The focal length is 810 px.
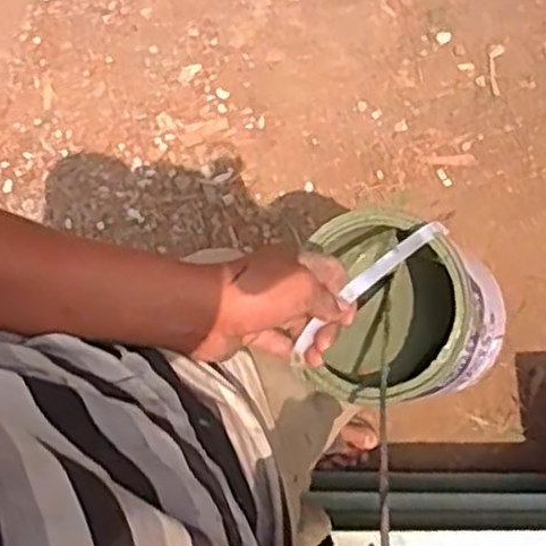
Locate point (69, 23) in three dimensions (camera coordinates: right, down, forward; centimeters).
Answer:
(-37.0, -45.7, 145.1)

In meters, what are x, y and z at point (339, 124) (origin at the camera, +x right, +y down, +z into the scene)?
(0.118, -0.265, 1.398)

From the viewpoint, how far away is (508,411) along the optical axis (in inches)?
52.46

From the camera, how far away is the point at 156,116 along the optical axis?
1.43 metres

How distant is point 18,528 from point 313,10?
1270 mm

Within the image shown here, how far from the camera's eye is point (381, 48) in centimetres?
139.3

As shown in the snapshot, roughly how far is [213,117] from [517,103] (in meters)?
0.54

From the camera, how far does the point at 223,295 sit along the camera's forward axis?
0.52m

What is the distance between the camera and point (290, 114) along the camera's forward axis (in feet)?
4.61

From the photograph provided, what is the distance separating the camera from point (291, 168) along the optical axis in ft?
4.58

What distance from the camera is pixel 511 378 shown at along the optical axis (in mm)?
1344

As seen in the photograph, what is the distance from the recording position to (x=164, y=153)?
1.42 m

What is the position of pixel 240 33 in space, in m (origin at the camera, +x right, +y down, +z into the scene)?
(-0.058, -0.435, 1.424)

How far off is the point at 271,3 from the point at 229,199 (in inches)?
14.47

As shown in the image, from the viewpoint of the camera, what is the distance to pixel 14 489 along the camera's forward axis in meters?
0.28

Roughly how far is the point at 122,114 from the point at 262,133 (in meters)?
0.25
